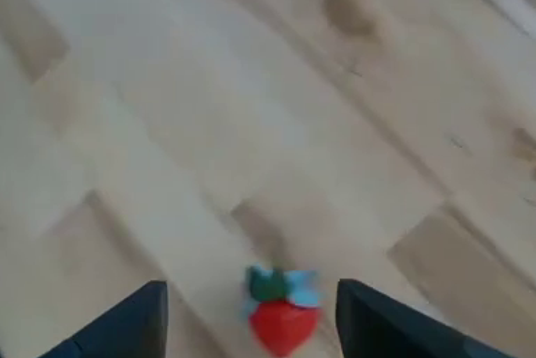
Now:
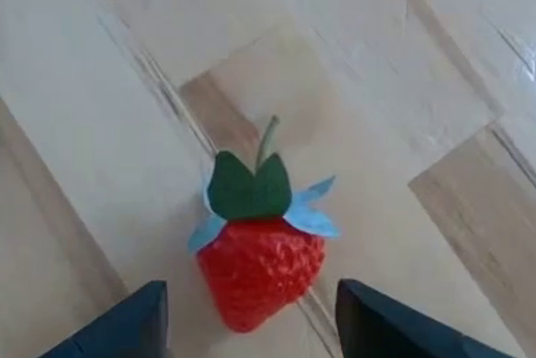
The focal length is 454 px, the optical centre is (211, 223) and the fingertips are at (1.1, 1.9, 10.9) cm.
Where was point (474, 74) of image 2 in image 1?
[428, 170]
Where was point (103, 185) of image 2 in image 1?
[193, 276]
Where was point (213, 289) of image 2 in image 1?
[258, 337]
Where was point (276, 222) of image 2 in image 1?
[285, 302]
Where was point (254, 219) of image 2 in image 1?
[274, 298]
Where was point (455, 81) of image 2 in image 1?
[414, 177]
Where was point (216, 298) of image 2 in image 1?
[260, 342]
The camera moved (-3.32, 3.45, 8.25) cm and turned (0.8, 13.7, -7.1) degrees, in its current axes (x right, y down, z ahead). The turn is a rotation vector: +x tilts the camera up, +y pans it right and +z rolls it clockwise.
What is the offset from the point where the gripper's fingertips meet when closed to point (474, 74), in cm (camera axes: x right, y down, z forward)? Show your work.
Same point in image 1: (428, 170)
Lens distortion: small
Without the rotation = (428, 170) rotated by (-0.8, -13.7, 7.1) degrees = (310, 199)
Disparity in x = 310 - 474 = -164 px
Pixels from centre = 310 - 211 = 99 px
Depth = (focal length * move right - pixels from centre * move ahead) / disparity = (454 * (-3.32) - 99 * 8.25) / (-164) = (-1507.28 - 816.75) / (-164) = -2324.03 / (-164) = 14.2 cm
Right of the camera = (x - centre x) * depth / focal length = (474 - 211) * 14.2 / 454 = 8.2 cm
Down from the camera = (y - centre y) * depth / focal length = (74 - 223) * 14.2 / 454 = -4.7 cm
From the fingertips = (right, down, depth) - fingertips = (8.2, -4.7, 14.2) - (1.1, 1.9, 10.9) = (7.1, -6.6, 3.3) cm
Between the fingers? no
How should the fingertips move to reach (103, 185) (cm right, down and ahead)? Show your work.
Same point in image 1: (193, 276)
Lens distortion: small
Without the rotation = (193, 276) rotated by (-0.8, -13.7, 7.1) degrees = (74, 275)
Disparity in y = 275 - 185 = 90 px
Pixels from centre = 275 - 223 = 52 px
Depth = (focal length * move down - pixels from centre * move ahead) / disparity = (454 * 3.45 - 52 * 8.25) / 90 = (1566.3 - 429) / 90 = 1137.3 / 90 = 12.6 cm
Right of the camera = (x - centre x) * depth / focal length = (103 - 211) * 12.6 / 454 = -3.0 cm
Down from the camera = (y - centre y) * depth / focal length = (185 - 223) * 12.6 / 454 = -1.1 cm
From the fingertips = (right, down, depth) - fingertips = (-3.0, -1.1, 12.6) - (1.1, 1.9, 10.9) = (-4.1, -3.0, 1.7) cm
Between the fingers? no
